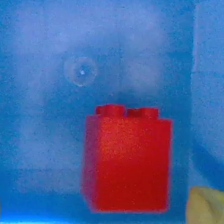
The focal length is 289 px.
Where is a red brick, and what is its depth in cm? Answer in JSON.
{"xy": [127, 159], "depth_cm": 12.9}
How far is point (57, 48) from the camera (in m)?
0.161
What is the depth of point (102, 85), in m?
0.165
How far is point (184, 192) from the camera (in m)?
0.171
